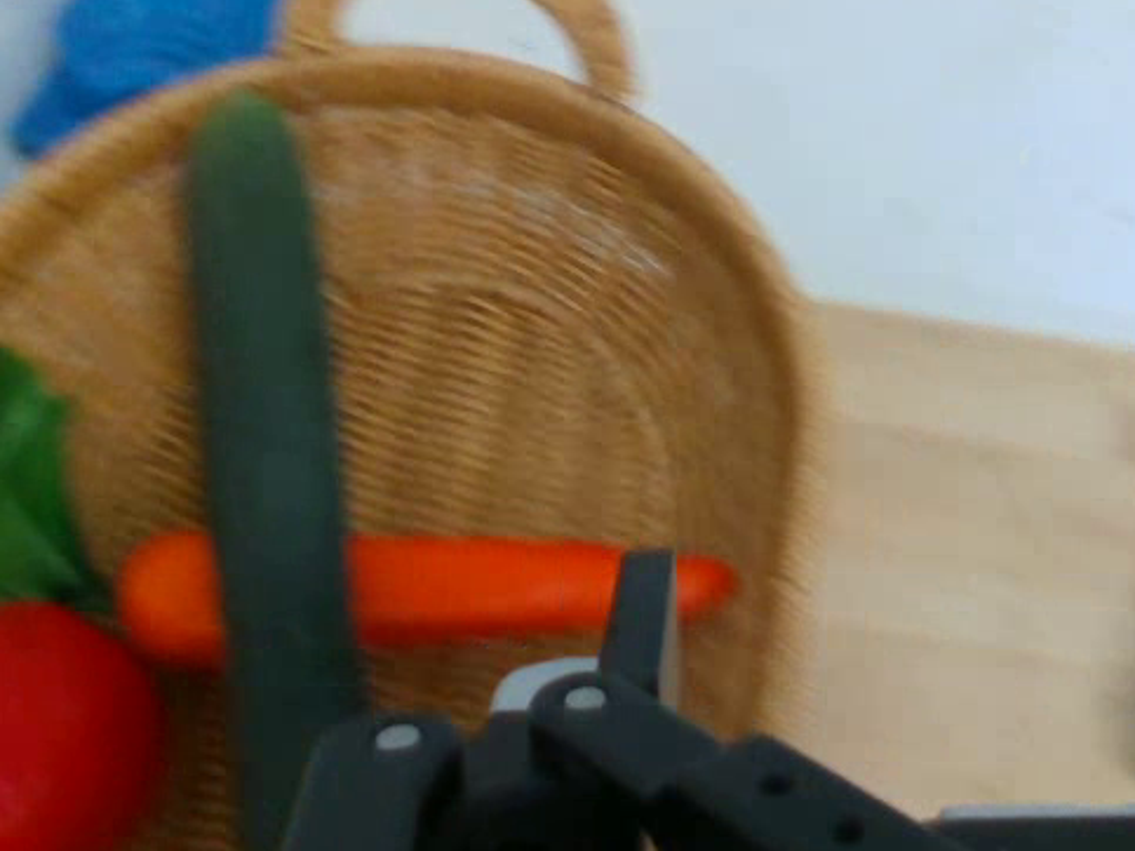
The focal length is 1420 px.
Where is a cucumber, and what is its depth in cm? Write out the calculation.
Position in the image: (252, 257)
Endpoints: (207, 511), (338, 498)
Size in pixels = √((338 − 207)² + (511 − 498)²) = 132 px
Actual size ≈ 3.4 cm
Depth = focal length × actual size / size in pixels = 1420 × 3.4 / 132 = 36.6 cm
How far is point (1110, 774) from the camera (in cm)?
43.7
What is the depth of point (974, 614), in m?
0.457
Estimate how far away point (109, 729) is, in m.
0.383
